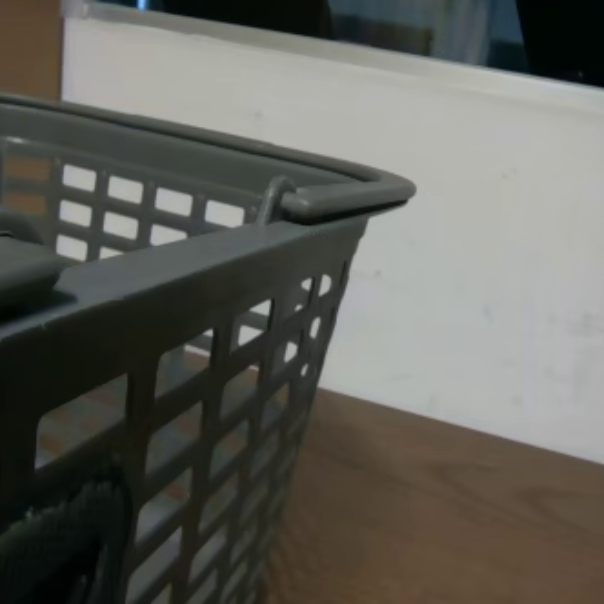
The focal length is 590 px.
To line the gripper up with the basket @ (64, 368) in its own frame, it must move 2.2 centimetres up.
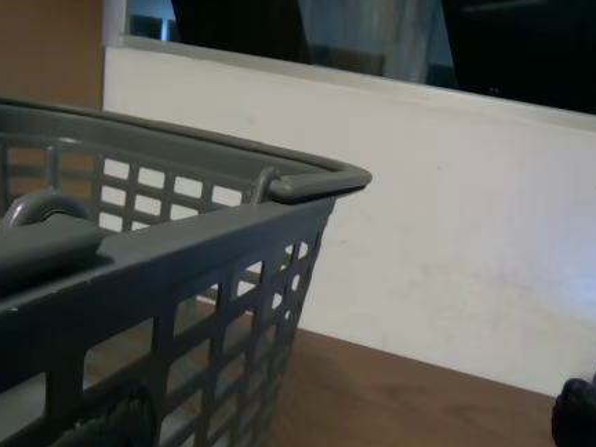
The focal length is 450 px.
To line the gripper up with the basket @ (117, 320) in its own frame, it must move 1.8 centimetres up.
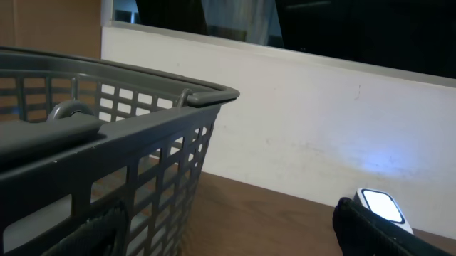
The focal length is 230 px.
To line the gripper up with the basket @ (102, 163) in its own frame, it must move 2.1 centimetres up.
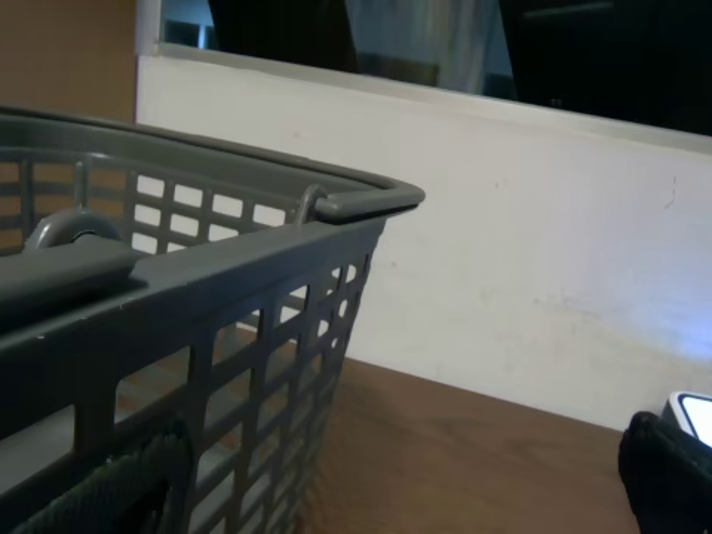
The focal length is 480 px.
To line the gripper up with the basket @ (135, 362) in its own frame, it must move 1.8 centimetres up.
